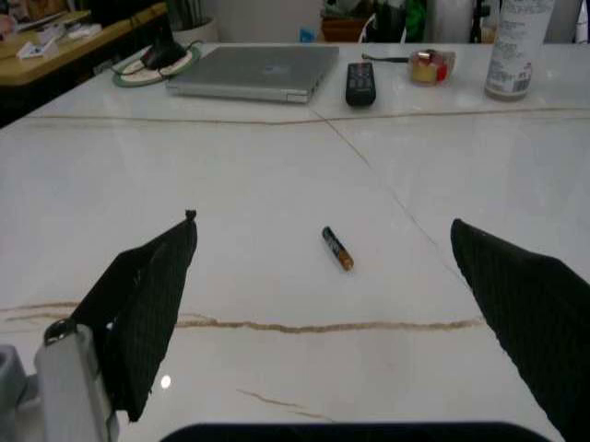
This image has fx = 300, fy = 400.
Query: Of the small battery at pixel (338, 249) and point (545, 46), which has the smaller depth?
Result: the small battery at pixel (338, 249)
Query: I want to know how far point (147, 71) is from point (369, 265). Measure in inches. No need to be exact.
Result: roughly 27 inches
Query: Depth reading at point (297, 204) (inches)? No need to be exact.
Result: roughly 14 inches
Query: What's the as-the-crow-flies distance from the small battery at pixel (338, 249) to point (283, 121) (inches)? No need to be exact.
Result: roughly 10 inches
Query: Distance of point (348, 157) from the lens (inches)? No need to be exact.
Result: roughly 15 inches
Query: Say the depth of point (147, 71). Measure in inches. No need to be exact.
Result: roughly 28 inches
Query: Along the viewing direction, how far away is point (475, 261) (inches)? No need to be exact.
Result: roughly 4 inches
